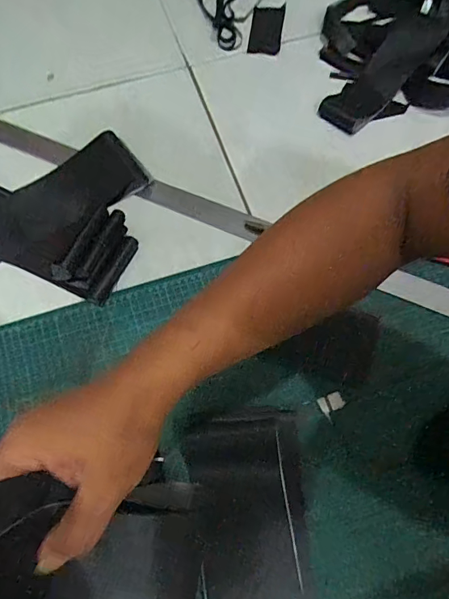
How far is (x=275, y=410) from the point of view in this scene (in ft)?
1.609

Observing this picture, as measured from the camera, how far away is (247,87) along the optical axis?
0.772m

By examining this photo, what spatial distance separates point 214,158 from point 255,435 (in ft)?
1.404

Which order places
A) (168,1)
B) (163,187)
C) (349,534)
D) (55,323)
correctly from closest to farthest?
(349,534) → (55,323) → (163,187) → (168,1)

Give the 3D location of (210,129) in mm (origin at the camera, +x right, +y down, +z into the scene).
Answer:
(-22, -248, 681)

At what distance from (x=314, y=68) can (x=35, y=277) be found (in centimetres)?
54.1

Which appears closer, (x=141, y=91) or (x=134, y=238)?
(x=134, y=238)

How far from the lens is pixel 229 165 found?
678 mm

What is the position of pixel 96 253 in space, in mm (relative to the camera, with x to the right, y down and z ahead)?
(-172, -57, 573)

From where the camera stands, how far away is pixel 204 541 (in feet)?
1.435

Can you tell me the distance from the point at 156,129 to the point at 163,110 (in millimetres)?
27

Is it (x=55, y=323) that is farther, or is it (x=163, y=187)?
(x=163, y=187)

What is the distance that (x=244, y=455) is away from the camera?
18.60 inches

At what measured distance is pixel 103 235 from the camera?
582 millimetres

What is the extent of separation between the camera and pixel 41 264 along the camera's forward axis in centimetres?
58.0

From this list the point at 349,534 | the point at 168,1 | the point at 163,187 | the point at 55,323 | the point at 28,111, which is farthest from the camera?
the point at 168,1

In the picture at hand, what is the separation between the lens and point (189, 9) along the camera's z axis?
790 mm

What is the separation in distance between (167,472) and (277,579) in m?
0.172

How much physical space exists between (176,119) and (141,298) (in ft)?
0.980

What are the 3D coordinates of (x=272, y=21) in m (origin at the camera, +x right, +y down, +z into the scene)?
(0.077, -0.439, 0.762)

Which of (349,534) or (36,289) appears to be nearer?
(349,534)

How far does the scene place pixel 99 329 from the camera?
0.544 metres

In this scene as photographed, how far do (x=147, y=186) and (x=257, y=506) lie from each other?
45.9 centimetres
